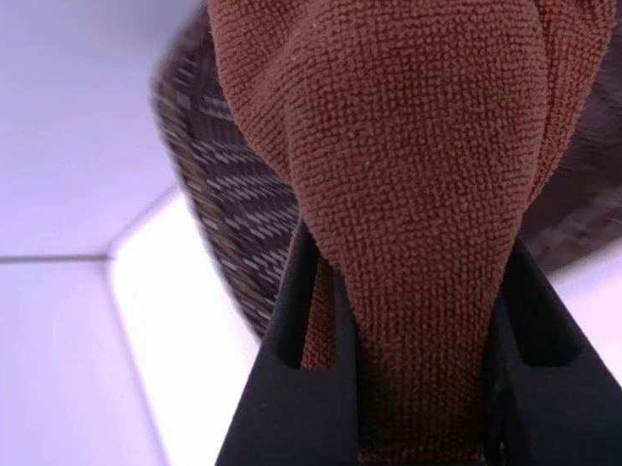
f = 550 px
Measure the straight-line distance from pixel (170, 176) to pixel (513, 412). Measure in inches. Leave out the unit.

16.0

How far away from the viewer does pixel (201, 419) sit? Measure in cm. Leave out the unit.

43.9

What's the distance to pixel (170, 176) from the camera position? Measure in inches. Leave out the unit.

17.7

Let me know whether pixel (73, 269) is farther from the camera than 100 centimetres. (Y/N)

N

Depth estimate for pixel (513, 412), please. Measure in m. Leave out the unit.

0.077

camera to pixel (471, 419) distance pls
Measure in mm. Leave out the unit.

99

